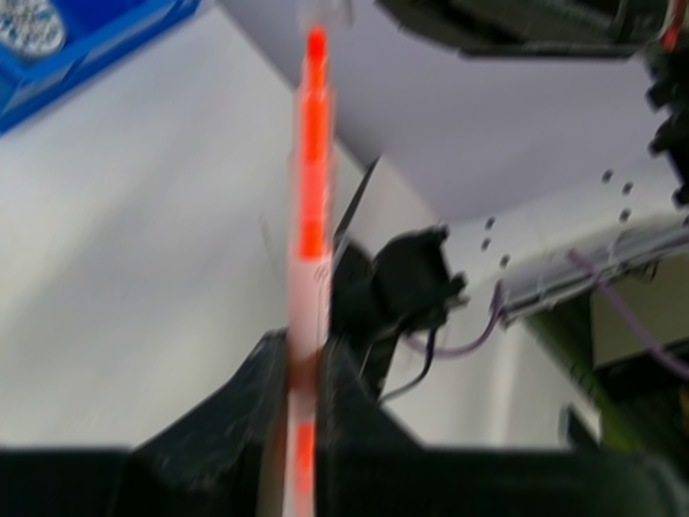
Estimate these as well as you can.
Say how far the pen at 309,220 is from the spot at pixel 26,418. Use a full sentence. The pen at 309,220 and the spot at pixel 26,418 sit about 33.6 centimetres from each other.
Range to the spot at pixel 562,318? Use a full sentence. The spot at pixel 562,318 is at a depth of 351.6 centimetres.
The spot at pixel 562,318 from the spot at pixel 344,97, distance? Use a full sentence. A straight line from the spot at pixel 562,318 to the spot at pixel 344,97 would be 304.8 centimetres long.
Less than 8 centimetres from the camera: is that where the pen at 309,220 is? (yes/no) No
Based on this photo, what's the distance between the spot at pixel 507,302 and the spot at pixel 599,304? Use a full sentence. The distance of the spot at pixel 507,302 from the spot at pixel 599,304 is about 330.2 centimetres.
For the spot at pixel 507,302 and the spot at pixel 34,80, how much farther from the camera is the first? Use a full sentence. From the camera, the spot at pixel 507,302 is more distant than the spot at pixel 34,80 by 52.1 centimetres.
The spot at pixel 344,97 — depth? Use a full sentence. By my estimate, the spot at pixel 344,97 is 80.0 centimetres from the camera.
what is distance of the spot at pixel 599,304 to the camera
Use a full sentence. By my estimate, the spot at pixel 599,304 is 389.3 centimetres from the camera.
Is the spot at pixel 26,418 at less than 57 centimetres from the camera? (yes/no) Yes
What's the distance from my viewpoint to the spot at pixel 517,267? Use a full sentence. Relative to the camera, the spot at pixel 517,267 sits at a depth of 52.3 centimetres.
